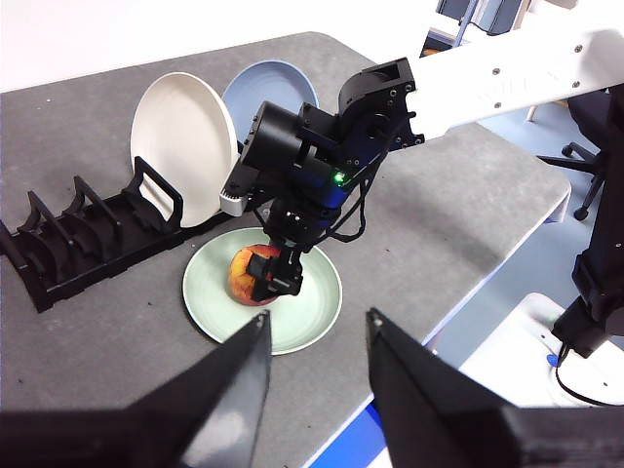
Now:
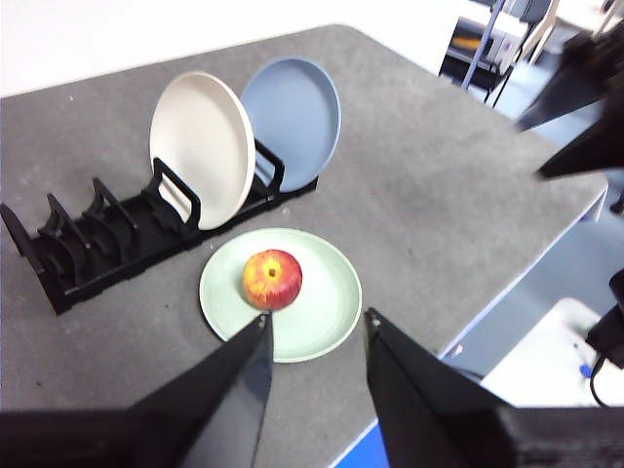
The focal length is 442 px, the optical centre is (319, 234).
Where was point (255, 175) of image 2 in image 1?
hidden
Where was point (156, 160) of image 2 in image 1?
[137, 159]
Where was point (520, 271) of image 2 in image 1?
[490, 268]
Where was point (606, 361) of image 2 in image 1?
[571, 350]
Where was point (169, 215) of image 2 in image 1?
[150, 214]
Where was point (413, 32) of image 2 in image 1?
[387, 41]
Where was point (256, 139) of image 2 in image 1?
[238, 140]
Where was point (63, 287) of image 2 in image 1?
[45, 285]
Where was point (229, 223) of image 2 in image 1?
[211, 221]
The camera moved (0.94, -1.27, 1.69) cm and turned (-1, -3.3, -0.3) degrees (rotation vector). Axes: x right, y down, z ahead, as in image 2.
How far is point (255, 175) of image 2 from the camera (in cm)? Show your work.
In image 1: hidden, so can't triangulate
Estimated depth ≈ 68.0 cm
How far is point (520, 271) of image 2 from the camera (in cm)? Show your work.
In image 1: (490, 268)
Lens distortion: small
Without the rotation = (490, 268) rotated by (1, 3.3, 0.3) degrees = (520, 262)
Shift in y = 262 - 271 = -9 px, too small to triangulate
Estimated depth ≈ 66.4 cm
